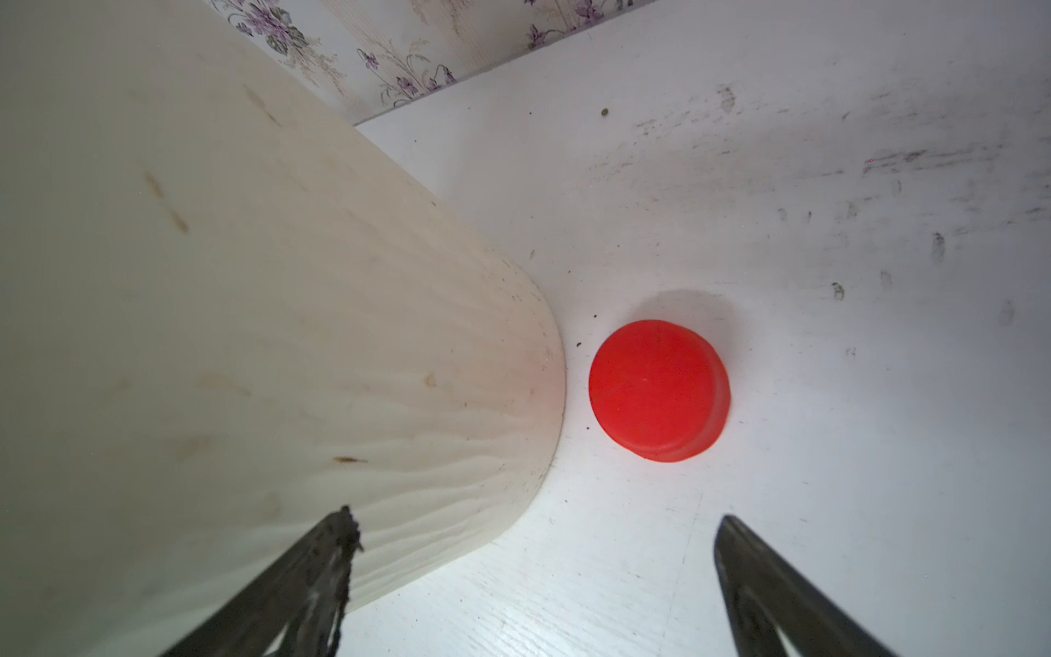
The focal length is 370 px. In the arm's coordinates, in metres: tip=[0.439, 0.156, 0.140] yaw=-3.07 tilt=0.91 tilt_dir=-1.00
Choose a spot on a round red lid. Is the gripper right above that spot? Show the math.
Round red lid: pixel (660, 389)
Going straight down, the gripper lands at: (656, 492)
Offset right in the picture ~ 0.014 m
Offset up in the picture ~ 0.047 m
Picture right, in the arm's axes = (cos(yaw), sin(yaw)) = (cos(-3.07), sin(-3.07)) = (-0.997, -0.072)
Picture up, in the arm's axes = (-sin(yaw), cos(yaw)) = (0.072, -0.997)
Move = offset right * picture right + offset up * picture up = 0.014 * (-0.997, -0.072) + 0.047 * (0.072, -0.997) = (-0.011, -0.048) m
New position = tip + move = (0.439, 0.156) + (-0.011, -0.048) = (0.428, 0.108) m
Distance to move = sqrt((-0.011)**2 + (-0.048)**2) = 0.049 m
Lined up (within 0.02 m)? 0.049 >= 0.02, so no
